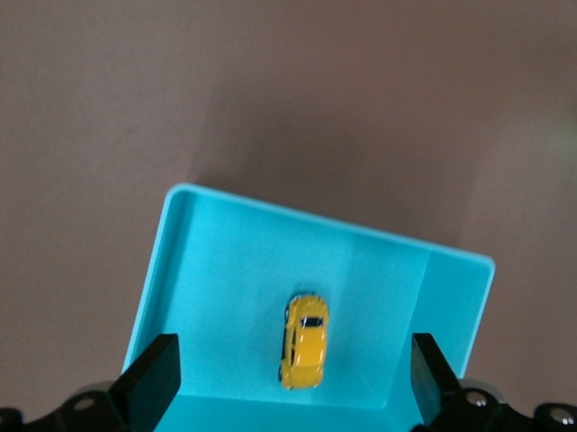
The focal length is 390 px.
Taken left-right from the claw, the teal bin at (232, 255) is located 8 centimetres to the left.
Ignoring sideways offset, the yellow beetle car is ahead of the fingertips along the gripper's pointing direction by 24 centimetres.
In the gripper's forward direction, the gap from the tips to the teal bin measures 24 centimetres.
